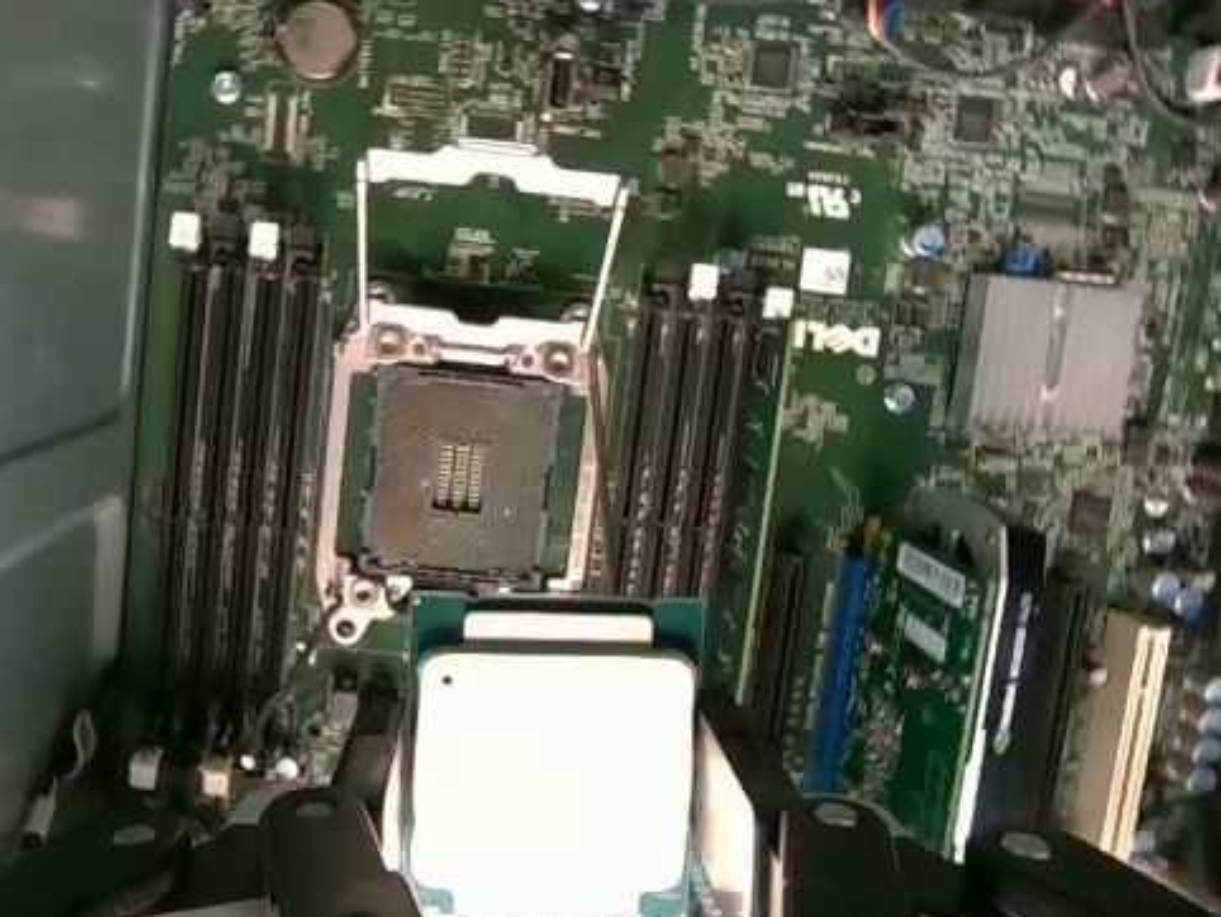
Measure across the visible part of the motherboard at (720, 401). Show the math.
Physical span: about 30.5 cm
Edges: (143, 355), (1206, 440)
Apparent span = sqrt((1206 - 143)^2 + (440 - 355)^2) = 1066 px
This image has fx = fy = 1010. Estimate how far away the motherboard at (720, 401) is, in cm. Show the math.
Depth = focal length * physical span / apparent span = 1010 * 30.5 / 1066 = 28.9 cm
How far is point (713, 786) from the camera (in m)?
0.138
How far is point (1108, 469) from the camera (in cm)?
28.8
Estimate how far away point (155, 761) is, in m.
0.275
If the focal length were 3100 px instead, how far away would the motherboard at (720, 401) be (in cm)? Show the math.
Depth = focal length * physical span / apparent span = 3100 * 30.5 / 1066 = 88.7 cm
